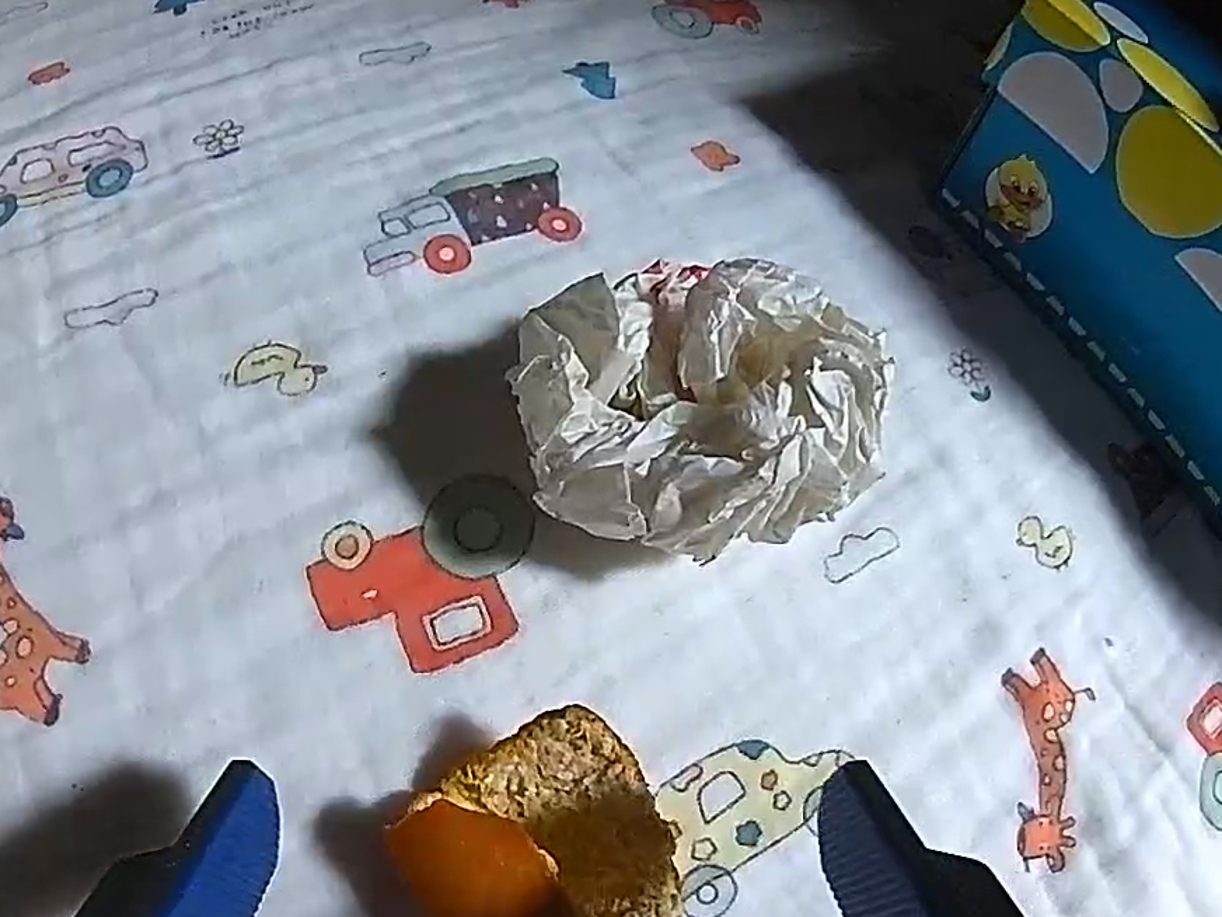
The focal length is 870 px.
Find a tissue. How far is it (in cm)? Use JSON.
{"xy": [694, 408], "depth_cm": 14.0}
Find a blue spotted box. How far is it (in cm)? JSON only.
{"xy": [1121, 167], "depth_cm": 16.8}
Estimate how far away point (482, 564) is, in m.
0.165
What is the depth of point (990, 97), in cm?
19.3
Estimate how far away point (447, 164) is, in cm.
20.6
